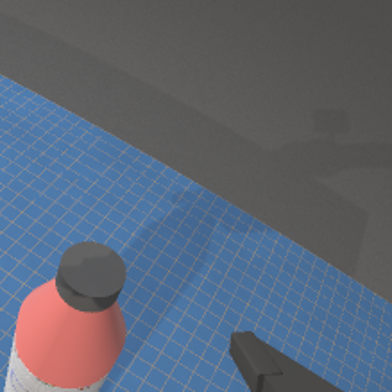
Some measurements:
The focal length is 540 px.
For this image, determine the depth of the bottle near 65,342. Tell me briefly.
The camera is 241 mm from the bottle near 65,342.
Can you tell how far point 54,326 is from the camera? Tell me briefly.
Depth: 240 mm.
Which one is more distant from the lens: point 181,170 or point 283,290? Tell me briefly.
That's point 181,170.
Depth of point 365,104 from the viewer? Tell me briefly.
Close to 2264 mm.
